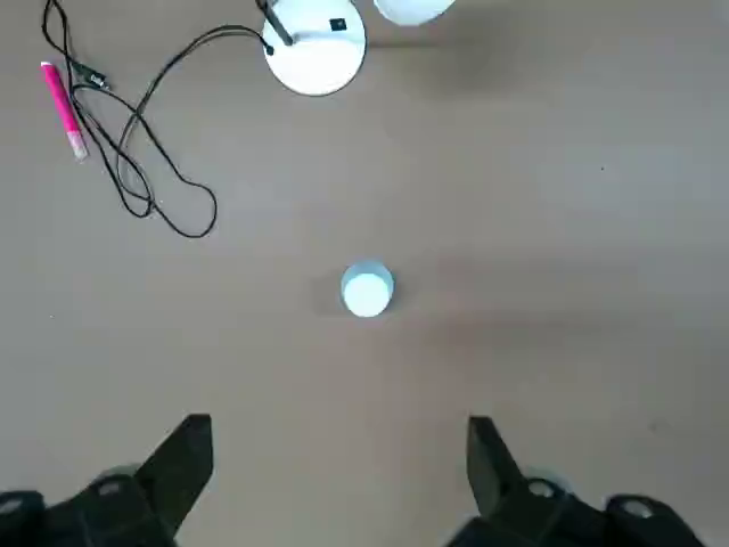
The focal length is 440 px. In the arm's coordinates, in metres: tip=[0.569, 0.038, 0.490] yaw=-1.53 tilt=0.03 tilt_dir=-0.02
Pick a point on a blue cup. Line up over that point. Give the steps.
Blue cup: pixel (366, 288)
Where the gripper would land: (364, 288)
Error right in the picture: about 0.001 m
Error up in the picture: about 0.000 m
Picture right, in the arm's axes = (cos(yaw), sin(yaw)) = (cos(-1.53), sin(-1.53)) = (0.041, -0.999)
Picture up, in the arm's axes = (-sin(yaw), cos(yaw)) = (0.999, 0.041)
Move = error right * picture right + error up * picture up = 0.001 * (0.041, -0.999) + 0.000 * (0.999, 0.041) = (0.000, -0.001) m
New position = tip + move = (0.569, 0.038) + (0.000, -0.001) = (0.569, 0.037) m
Length of the move = sqrt(0.000^2 + (-0.001)^2) = 0.001 m
Lined up already (within 0.02 m)? 0.001 < 0.02, so yes
